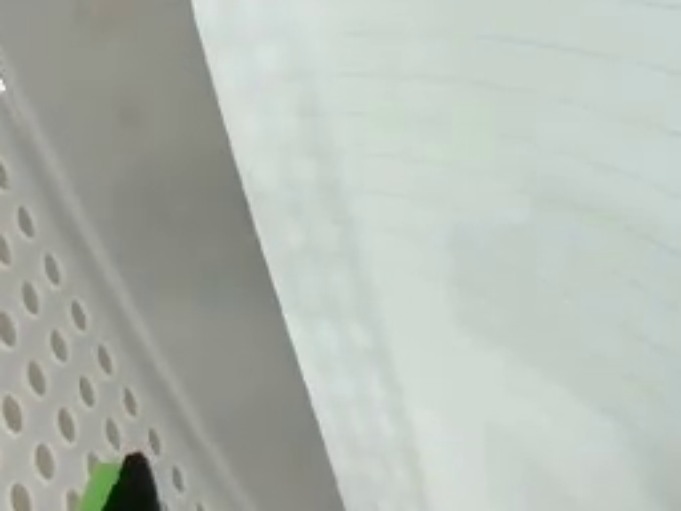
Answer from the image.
Question: is point 631,67 closer than 34 cm to the camera
Return JSON.
Answer: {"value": true}

Question: How much distance lies between point 134,318 and point 62,432, point to point? I need it in centimetres. Return JSON.
Answer: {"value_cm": 4}

Question: In terms of depth, which comes first from the camera: point 134,318 or point 62,432? Return JSON.
Answer: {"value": "point 62,432"}

Question: What's the depth of point 522,272 in this frame? I need it in centimetres. Return JSON.
Answer: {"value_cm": 20}

Question: From where this photo was taken, how far away is point 679,6? I need it in centimetres. Return JSON.
Answer: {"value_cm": 17}

Question: How much distance separates the camera from point 216,315? I need it in centimetres. Return JSON.
Answer: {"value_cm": 22}

Question: how far point 333,341 from point 522,272
I need it in centimetres. Return JSON.
Answer: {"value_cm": 5}

Question: I need the actual distance from point 216,315 to point 679,6, not the on-screen one. I need it in centimetres. Return JSON.
Answer: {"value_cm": 12}

